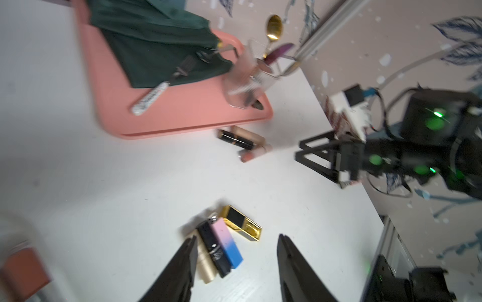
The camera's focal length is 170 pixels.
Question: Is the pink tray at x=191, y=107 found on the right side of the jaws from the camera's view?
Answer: No

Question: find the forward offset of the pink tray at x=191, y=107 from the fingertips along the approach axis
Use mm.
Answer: Around 269 mm

